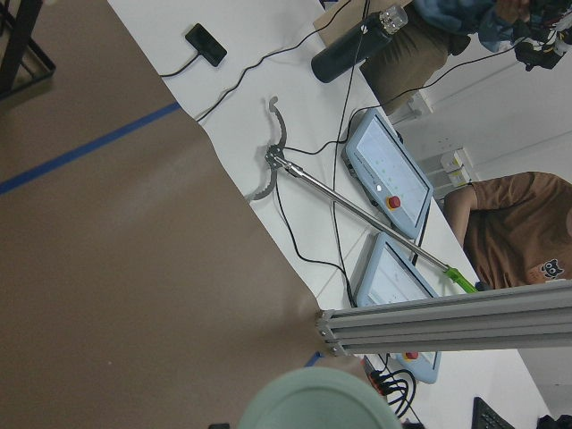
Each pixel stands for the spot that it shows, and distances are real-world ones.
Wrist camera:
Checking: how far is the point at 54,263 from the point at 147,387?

0.163 m

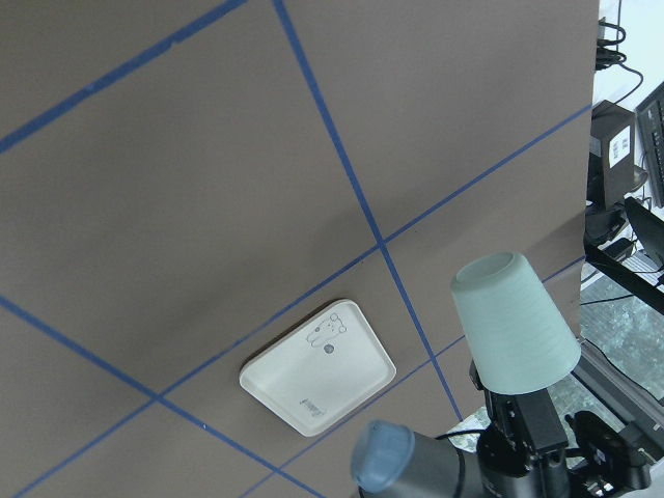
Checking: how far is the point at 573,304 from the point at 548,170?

0.486 m

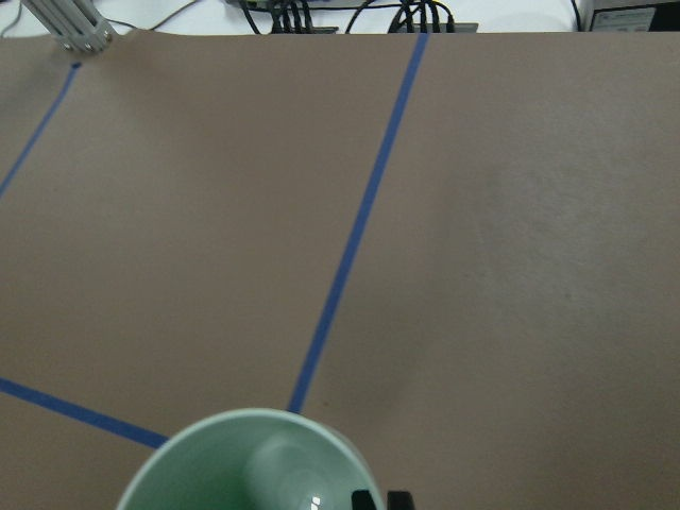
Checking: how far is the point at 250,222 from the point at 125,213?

0.113 m

